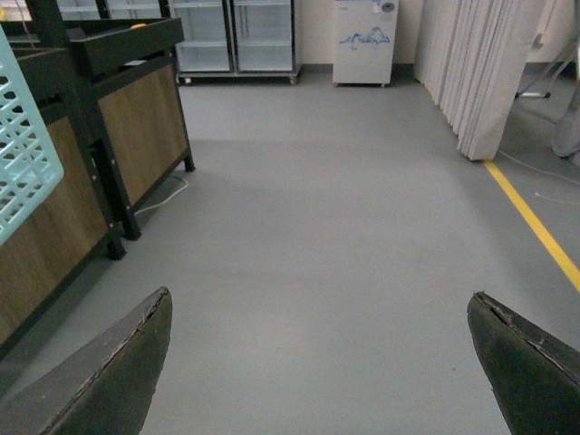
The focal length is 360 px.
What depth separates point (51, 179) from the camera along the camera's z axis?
51.7 cm

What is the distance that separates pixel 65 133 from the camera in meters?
0.998

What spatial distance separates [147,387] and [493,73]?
2.026 m

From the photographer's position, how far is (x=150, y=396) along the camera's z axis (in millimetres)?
88

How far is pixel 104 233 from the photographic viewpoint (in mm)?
1179

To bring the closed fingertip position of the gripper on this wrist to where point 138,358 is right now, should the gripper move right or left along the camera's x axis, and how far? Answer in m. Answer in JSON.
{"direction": "left", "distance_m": 0.042}

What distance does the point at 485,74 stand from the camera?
1.776 metres

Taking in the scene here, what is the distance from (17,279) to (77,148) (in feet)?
1.307

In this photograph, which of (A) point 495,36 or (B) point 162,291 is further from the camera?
(A) point 495,36

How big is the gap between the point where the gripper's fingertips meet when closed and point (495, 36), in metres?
2.060

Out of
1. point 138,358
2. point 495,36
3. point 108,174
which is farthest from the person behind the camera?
point 495,36

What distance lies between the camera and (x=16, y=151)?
0.396m

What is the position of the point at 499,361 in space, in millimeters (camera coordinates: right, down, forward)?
(50, 33, 86)

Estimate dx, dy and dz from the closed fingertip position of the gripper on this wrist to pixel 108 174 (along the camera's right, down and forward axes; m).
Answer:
(-0.601, -0.177, 1.068)

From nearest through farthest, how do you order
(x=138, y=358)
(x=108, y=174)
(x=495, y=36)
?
(x=138, y=358) < (x=108, y=174) < (x=495, y=36)

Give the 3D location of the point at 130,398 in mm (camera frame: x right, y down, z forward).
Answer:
(-35, 39, 78)

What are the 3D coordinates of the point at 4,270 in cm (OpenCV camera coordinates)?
(-65.4, 11.2, 81.9)

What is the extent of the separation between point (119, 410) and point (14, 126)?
429 mm

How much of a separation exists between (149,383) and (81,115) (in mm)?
1165

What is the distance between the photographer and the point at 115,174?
118.4cm

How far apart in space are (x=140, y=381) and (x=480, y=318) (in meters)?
0.085

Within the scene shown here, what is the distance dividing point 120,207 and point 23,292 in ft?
1.404

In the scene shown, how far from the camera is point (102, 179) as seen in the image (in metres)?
1.178

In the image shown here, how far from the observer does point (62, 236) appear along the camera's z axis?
99.9cm

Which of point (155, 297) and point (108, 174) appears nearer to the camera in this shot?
point (155, 297)
